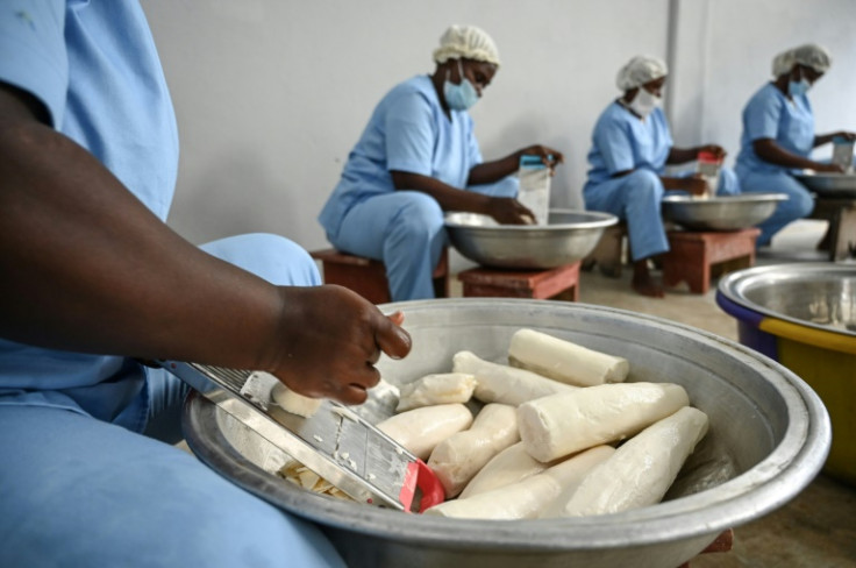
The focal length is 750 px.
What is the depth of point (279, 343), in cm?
52.8
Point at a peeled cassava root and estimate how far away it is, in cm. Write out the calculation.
Location: (526, 490)
Opposite edges: (428, 513), (614, 451)
Apparent span = √((614 - 428)² + (513 - 451)²) = 196 px
Physical span ≈ 16.7 cm
Depth = focal length · physical span / apparent span = 750 · 16.7 / 196 = 63.9 cm
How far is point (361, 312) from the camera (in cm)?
54.1
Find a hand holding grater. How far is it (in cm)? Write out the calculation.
Location: (321, 440)
Opposite edges: (161, 361), (442, 501)
Apparent span = √((442 - 161)² + (501 - 361)²) = 314 px
Physical span ≈ 25.2 cm
Depth = focal length · physical span / apparent span = 750 · 25.2 / 314 = 60.2 cm
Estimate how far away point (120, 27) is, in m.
0.593
